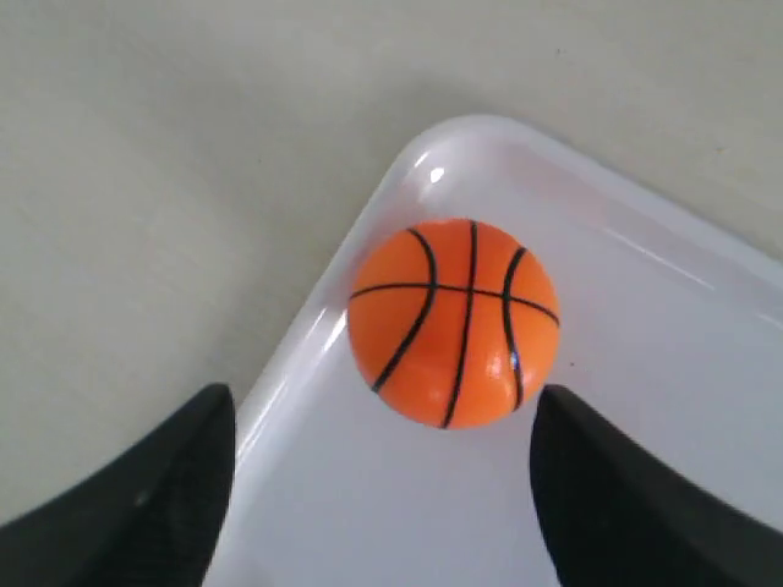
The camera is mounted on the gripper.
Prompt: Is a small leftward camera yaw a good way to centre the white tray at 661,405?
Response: no

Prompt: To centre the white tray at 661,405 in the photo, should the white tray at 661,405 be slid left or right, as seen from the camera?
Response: left

